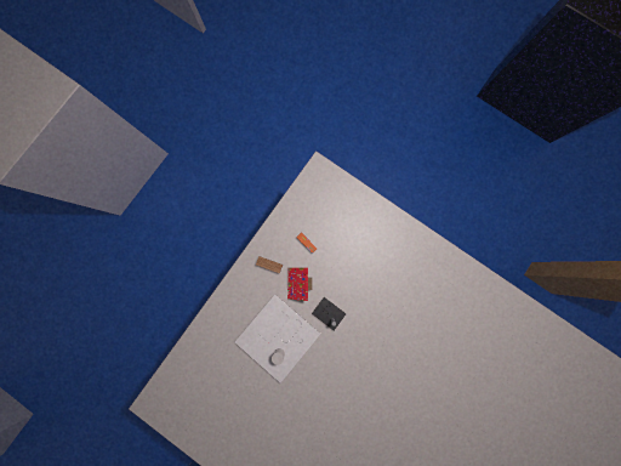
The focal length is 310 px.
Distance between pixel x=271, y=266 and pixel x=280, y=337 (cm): 24
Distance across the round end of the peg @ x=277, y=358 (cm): 4
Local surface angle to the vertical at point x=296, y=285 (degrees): 50
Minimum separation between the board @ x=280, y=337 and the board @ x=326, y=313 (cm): 3
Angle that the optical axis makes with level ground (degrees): 84
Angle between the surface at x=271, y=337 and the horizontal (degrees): 5
